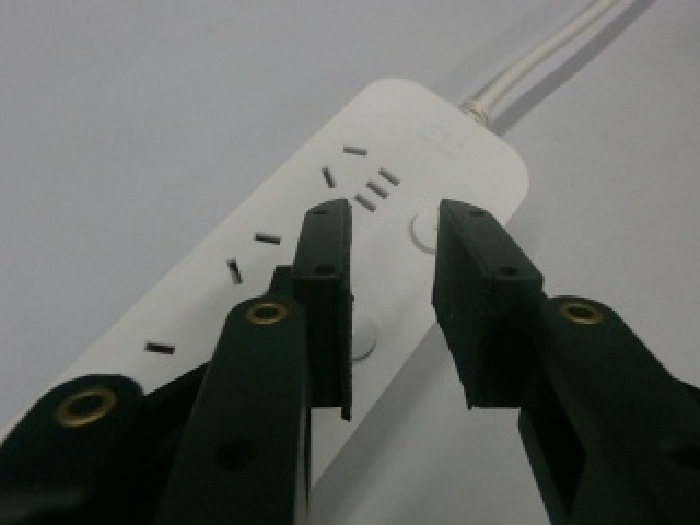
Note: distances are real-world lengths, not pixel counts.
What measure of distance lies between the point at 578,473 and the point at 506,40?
0.219 m

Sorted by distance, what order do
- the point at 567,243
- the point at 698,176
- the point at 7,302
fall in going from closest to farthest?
the point at 7,302, the point at 567,243, the point at 698,176

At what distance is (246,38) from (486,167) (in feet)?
0.420

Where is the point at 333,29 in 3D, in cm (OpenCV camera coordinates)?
(-0.8, -10.9, 22.0)

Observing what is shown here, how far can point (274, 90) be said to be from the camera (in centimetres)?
20.2

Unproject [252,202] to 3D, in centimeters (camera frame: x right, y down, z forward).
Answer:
(-2.9, -1.8, 14.4)

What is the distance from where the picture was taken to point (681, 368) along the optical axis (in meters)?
0.169

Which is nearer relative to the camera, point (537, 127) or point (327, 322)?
point (327, 322)

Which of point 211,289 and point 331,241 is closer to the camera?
point 331,241

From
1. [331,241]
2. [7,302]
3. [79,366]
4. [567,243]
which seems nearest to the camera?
[331,241]

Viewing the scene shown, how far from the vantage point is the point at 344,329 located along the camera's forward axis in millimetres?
85

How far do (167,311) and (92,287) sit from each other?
0.163ft

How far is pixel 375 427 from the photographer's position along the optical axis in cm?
15.0

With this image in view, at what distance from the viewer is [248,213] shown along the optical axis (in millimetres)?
143

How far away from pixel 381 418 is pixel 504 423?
4.1 cm

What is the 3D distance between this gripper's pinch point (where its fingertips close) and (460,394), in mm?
63

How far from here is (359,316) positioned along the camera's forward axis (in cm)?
13.4

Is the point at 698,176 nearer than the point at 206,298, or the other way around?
the point at 206,298

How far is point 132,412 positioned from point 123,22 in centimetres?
20.7

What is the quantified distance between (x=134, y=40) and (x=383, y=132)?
0.416ft

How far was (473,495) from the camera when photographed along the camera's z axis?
14.5 cm

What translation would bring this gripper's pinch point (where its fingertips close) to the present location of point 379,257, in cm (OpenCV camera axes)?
(-0.4, -0.8, 2.9)

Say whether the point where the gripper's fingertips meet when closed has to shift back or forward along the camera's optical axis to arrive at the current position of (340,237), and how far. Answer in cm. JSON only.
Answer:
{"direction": "back", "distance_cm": 1.8}

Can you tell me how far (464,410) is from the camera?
15.5 cm

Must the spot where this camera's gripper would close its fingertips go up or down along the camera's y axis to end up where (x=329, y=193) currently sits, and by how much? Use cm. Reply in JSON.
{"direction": "up", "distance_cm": 2.8}

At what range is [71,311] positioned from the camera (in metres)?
0.157

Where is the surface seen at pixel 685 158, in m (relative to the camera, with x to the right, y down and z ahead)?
(0.152, -0.047, 0.210)
